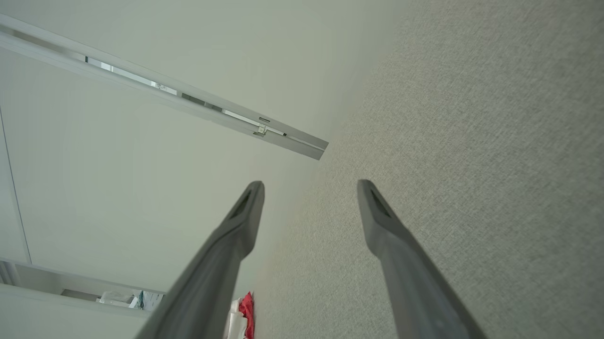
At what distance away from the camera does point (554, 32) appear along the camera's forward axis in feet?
0.475

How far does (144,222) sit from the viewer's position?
3.058ft

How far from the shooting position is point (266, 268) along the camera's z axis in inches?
22.76

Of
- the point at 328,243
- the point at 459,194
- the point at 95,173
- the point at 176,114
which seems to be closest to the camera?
the point at 459,194

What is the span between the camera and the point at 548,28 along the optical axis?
0.149m

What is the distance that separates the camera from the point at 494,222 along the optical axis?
14.8cm

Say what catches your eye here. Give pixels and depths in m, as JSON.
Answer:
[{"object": "garment", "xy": [245, 311], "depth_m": 0.575}]

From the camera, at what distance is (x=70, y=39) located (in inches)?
23.23

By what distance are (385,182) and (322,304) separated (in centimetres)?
17.2

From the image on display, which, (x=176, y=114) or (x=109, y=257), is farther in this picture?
(x=109, y=257)

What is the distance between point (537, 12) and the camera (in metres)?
0.159

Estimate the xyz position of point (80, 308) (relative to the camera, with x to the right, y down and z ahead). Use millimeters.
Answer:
(-868, 550, 862)

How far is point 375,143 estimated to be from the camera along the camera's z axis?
0.296 m

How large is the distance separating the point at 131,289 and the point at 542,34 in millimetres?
1576

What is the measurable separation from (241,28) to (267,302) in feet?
2.232

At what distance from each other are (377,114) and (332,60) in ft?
1.425

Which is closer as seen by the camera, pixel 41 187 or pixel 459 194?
pixel 459 194

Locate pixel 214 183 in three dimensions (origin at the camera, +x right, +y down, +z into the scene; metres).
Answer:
(-0.324, 0.055, 0.861)
